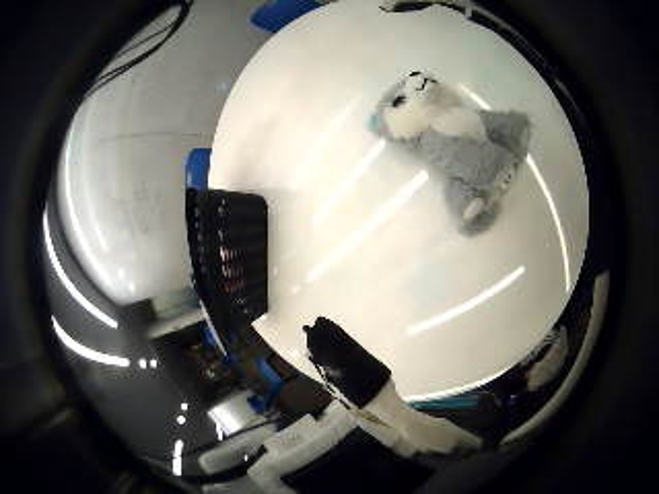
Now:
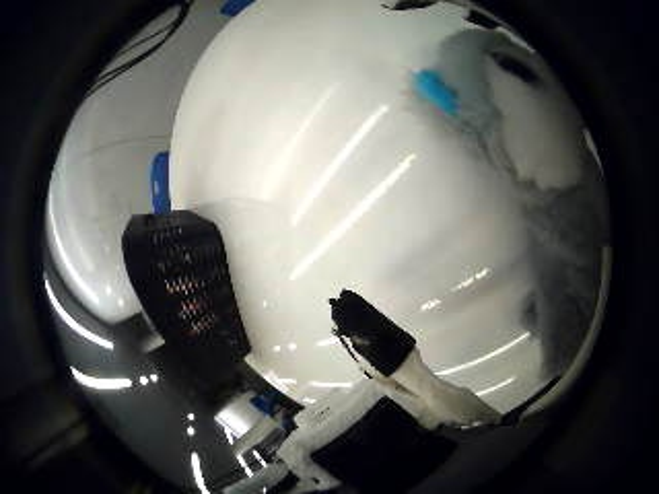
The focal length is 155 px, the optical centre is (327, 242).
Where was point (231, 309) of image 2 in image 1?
[259, 280]
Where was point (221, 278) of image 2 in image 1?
[260, 251]
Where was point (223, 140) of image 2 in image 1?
[272, 156]
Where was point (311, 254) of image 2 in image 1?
[328, 219]
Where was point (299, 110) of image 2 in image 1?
[324, 144]
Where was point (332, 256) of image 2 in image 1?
[339, 218]
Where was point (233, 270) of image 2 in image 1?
[269, 249]
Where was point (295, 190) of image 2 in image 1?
[321, 185]
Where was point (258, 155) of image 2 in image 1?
[299, 167]
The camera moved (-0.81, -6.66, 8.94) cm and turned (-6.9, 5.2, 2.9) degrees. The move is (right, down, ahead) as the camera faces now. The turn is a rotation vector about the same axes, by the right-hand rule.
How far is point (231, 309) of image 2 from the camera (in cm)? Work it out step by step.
Match in image 1: (259, 280)
Lens distortion: too large to triangulate
Estimated depth ≈ 23.2 cm
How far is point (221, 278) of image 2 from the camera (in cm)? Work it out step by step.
Match in image 1: (260, 251)
Lens distortion: too large to triangulate
Estimated depth ≈ 20.6 cm
